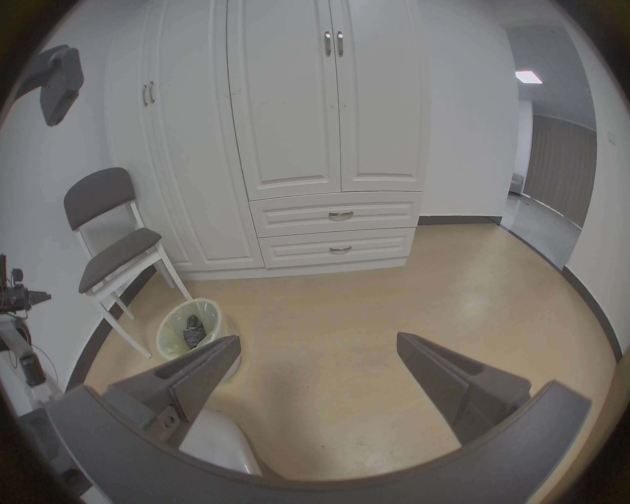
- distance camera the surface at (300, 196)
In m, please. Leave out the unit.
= 0.692
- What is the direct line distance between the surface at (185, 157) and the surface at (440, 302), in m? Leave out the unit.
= 1.339
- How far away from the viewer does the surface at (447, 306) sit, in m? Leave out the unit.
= 0.671
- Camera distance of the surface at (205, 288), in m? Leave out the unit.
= 0.887
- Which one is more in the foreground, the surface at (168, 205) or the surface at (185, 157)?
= surface at (185, 157)
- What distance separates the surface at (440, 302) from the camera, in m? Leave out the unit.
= 0.699
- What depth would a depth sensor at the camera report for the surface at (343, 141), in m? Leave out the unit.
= 0.580
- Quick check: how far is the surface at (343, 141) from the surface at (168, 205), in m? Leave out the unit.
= 0.861
